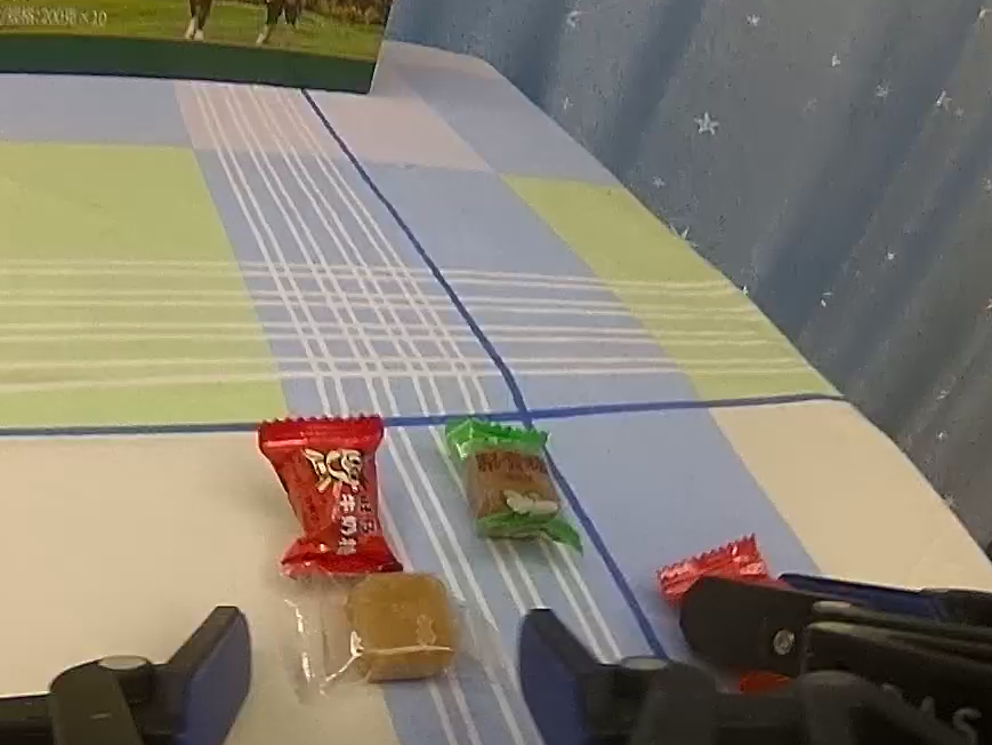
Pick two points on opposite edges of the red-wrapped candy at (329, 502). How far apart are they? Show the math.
True span: about 3.7 cm
Edges: (319, 417), (338, 575)
Span in the image = sqrt((338 - 319)^2 + (575 - 417)^2) = 159 px
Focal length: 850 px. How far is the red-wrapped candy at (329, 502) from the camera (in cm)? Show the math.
Distance from the camera = focal length * true span / span in the image = 850 * 3.7 / 159 = 19.8 cm
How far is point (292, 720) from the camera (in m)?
0.161
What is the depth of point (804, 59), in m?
0.615
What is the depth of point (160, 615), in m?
0.172
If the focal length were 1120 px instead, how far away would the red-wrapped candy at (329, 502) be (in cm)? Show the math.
Distance from the camera = focal length * true span / span in the image = 1120 * 3.7 / 159 = 26.1 cm
